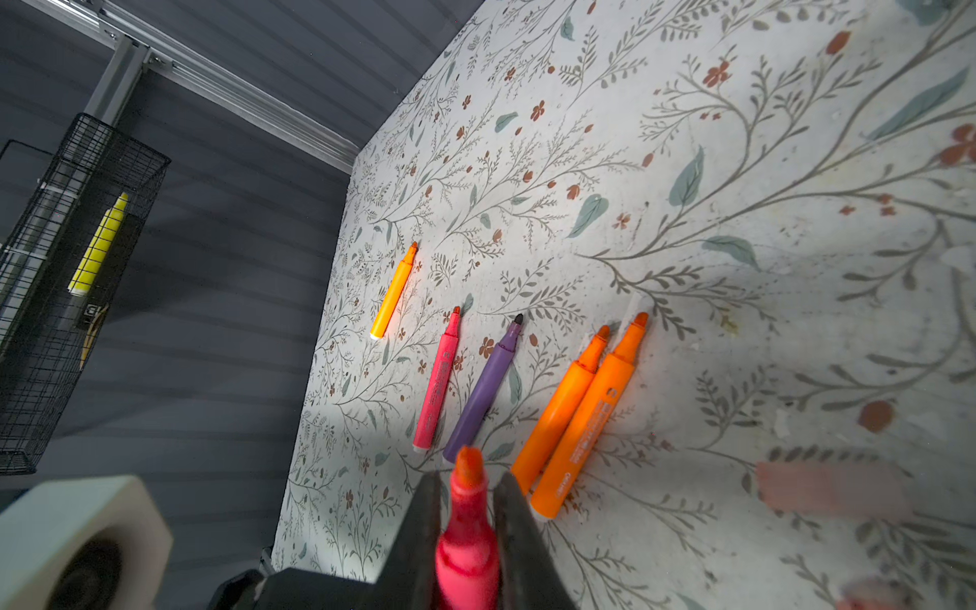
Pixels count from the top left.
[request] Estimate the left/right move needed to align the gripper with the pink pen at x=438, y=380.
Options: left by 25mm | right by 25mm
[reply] left by 25mm
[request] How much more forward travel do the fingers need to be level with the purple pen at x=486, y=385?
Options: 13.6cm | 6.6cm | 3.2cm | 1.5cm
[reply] 13.6cm
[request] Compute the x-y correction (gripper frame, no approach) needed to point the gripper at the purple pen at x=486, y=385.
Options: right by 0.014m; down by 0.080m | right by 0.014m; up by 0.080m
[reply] right by 0.014m; down by 0.080m
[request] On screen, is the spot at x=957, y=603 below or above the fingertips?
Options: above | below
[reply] below
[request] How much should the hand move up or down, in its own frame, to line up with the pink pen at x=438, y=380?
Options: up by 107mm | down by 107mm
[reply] down by 107mm
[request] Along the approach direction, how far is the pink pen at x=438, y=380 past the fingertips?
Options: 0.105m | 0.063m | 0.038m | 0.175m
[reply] 0.175m
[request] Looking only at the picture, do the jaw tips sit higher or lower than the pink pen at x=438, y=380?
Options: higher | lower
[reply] lower
